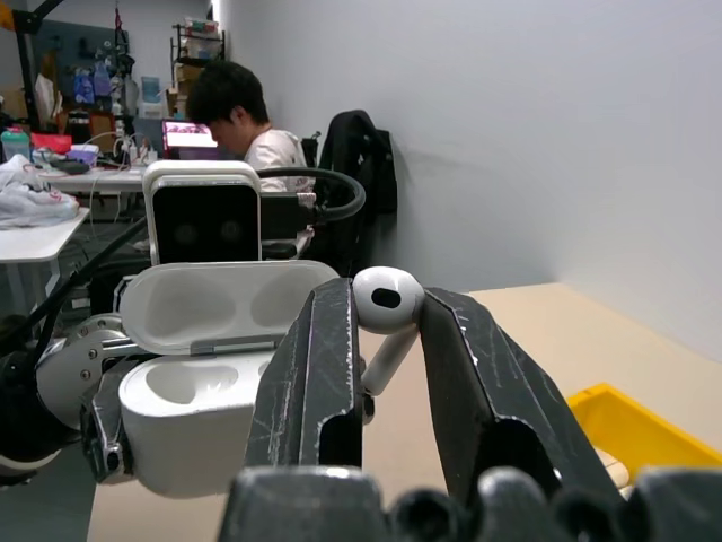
depth of the point at (441, 411)
Measure in centimeters. Leave out the unit.

7.9

From where this photo was taken, how far away is the point at (380, 282) (centimeters)? Leave out the unit.

9.8

For the point at (40, 375) and the point at (380, 304), which is farther from the camera?

point at (40, 375)

